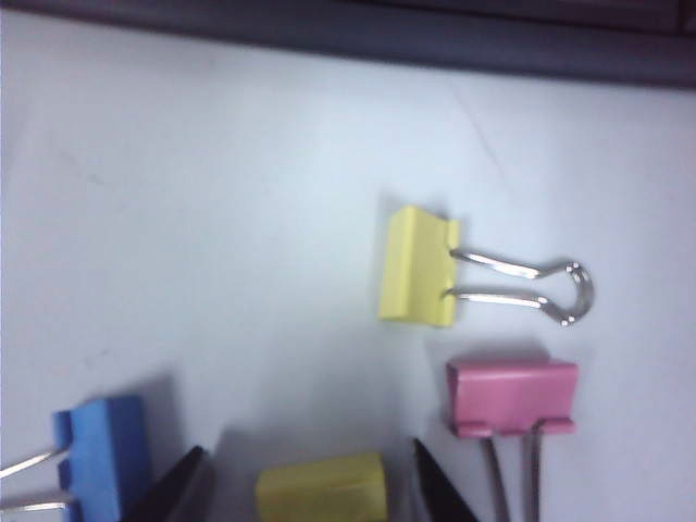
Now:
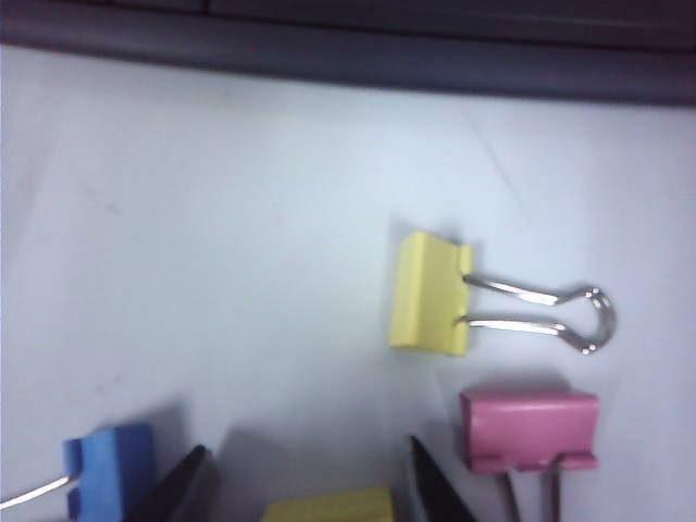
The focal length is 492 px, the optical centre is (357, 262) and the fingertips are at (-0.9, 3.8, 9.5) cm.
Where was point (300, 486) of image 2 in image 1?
[292, 454]
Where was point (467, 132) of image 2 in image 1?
[453, 107]
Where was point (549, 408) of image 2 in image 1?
[531, 376]
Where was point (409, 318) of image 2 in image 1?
[399, 291]
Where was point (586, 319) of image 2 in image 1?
[566, 292]
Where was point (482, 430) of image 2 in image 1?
[467, 398]
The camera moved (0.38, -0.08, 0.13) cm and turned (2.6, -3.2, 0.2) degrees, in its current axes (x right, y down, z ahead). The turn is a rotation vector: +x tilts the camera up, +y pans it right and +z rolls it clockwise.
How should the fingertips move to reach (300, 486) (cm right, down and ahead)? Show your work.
Match in image 1: (292, 454)
Lens distortion: small
Corrected for the turn = (292, 454) rotated by (-2.6, 3.2, -0.2) degrees = (320, 479)
Shift in x = 320 − 300 = 20 px
Pixels from centre = 320 − 357 = -37 px
Depth = (focal length × move right − pixels from centre × move ahead) ÷ shift = (492 × 0.38 − (-37) × 0.13) ÷ 20 = (186.96 − (-4.81)) ÷ 20 = 191.77 ÷ 20 = 9.6 cm
Right of the camera = (x − centre x) × depth ÷ focal length = (300 − 357) × 9.6 ÷ 492 = -1.1 cm
Down from the camera = (y − centre y) × depth ÷ focal length = (486 − 262) × 9.6 ÷ 492 = 4.4 cm
From the fingertips = (right, down, depth) − fingertips = (-1.1, 4.4, 9.6) − (-0.9, 3.8, 9.5) = (-0.2, 0.6, 0.1) cm
Between the fingers? yes
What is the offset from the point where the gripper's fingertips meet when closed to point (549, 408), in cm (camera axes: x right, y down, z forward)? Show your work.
Match in image 1: (531, 376)
Lens distortion: small
Corrected for the turn = (531, 376) rotated by (-2.6, 3.2, -0.2) degrees = (565, 402)
Shift in x = 565 − 549 = 16 px
Pixels from centre = 565 − 357 = 208 px
Depth = (focal length × move right − pixels from centre × move ahead) ÷ shift = (492 × 0.38 − 208 × 0.13) ÷ 16 = (186.96 − 27.04) ÷ 16 = 159.92 ÷ 16 = 10.0 cm
Right of the camera = (x − centre x) × depth ÷ focal length = (549 − 357) × 10.0 ÷ 492 = 3.9 cm
Down from the camera = (y − centre y) × depth ÷ focal length = (408 − 262) × 10.0 ÷ 492 = 3.0 cm
From the fingertips = (right, down, depth) − fingertips = (3.9, 3.0, 10.0) − (-0.9, 3.8, 9.5) = (4.8, -0.8, 0.5) cm
Between the fingers? maybe
